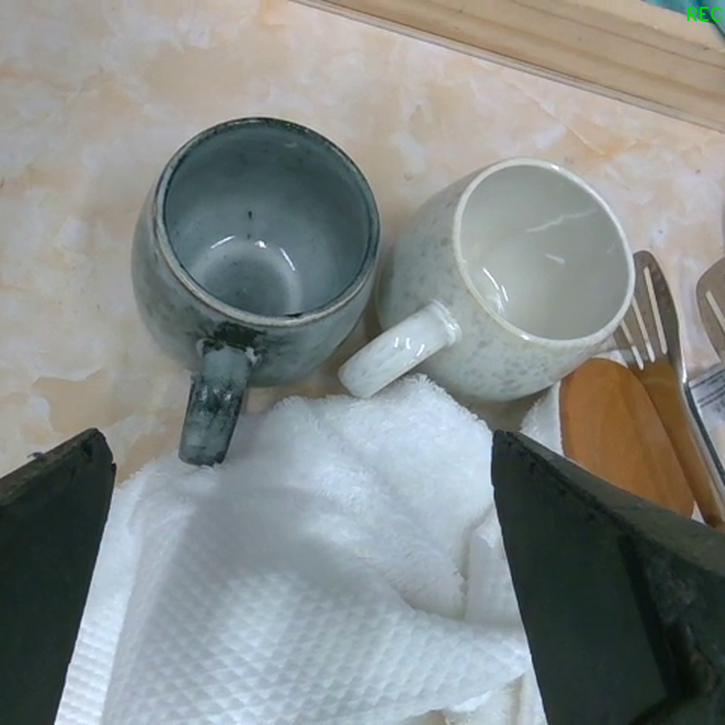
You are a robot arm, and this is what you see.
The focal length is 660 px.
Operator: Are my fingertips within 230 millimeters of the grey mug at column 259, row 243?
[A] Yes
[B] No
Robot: [A]
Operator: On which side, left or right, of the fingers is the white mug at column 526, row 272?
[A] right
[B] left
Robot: [A]
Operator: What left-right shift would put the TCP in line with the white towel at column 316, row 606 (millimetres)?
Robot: 4 millimeters right
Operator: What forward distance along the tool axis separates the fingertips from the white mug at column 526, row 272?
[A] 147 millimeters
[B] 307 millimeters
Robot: [A]
